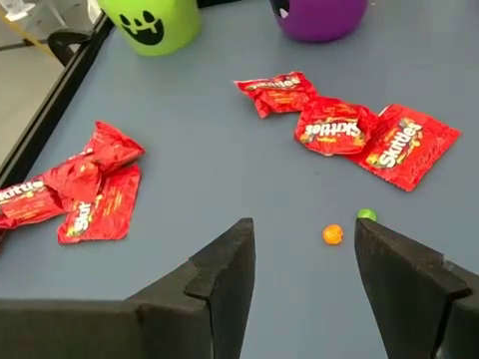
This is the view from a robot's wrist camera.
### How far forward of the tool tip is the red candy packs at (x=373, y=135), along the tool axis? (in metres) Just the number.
0.206

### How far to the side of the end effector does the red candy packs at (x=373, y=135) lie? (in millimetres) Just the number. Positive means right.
81

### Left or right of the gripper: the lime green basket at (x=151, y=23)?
left

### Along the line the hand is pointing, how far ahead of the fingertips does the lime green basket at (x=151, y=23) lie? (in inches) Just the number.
14.8

